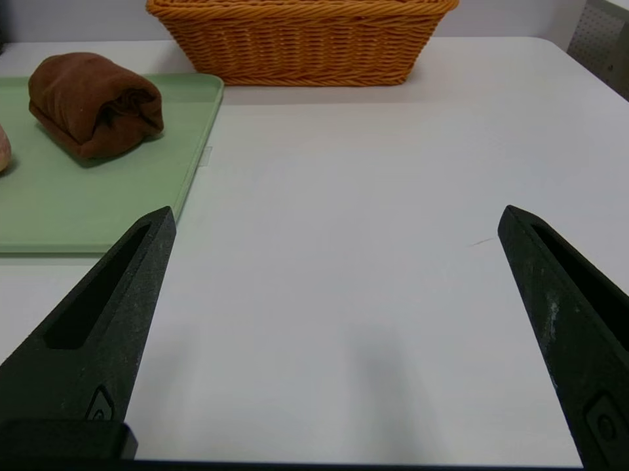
estimated 3D distance, the point at <533, 49> to the point at <486, 137>: 0.254 metres
estimated 3D distance, the orange basket at <302, 40> to the tray at <73, 209>: 0.255 metres
estimated 3D distance, the point at <415, 157> to the point at <219, 409>: 0.243 metres
estimated 3D distance, the point at <247, 382> to the point at <434, 268>: 0.125 metres
camera range to the orange basket at <302, 40>: 0.402 metres
the tray at <73, 209> camera depth: 0.290 metres
front-most of the point at <247, 382>, the point at <434, 268>: The point at <247, 382>
the point at <392, 154> distance from lens: 0.347 metres
